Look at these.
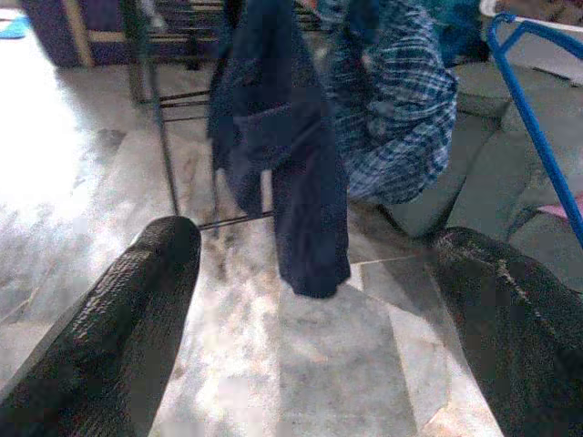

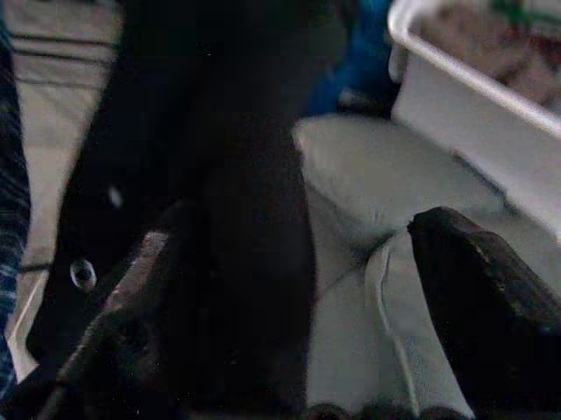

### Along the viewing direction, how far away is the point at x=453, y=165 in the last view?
520 millimeters

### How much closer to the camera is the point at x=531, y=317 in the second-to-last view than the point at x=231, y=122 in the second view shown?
24 millimeters

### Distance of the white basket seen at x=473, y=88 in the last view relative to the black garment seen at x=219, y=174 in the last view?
457 millimeters

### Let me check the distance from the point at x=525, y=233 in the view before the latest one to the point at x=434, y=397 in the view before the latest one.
416 millimeters

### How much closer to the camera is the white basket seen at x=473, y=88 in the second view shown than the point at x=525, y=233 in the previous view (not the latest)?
347 millimeters

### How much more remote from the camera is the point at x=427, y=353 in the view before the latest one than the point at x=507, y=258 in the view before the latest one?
843 millimeters

